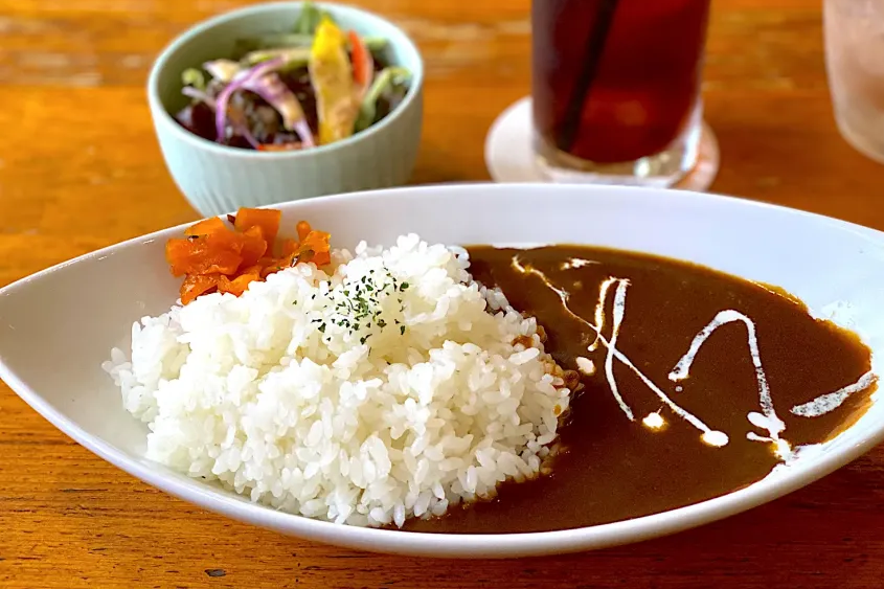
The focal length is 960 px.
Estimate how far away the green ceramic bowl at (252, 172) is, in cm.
35.1
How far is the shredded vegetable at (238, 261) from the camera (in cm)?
30.4
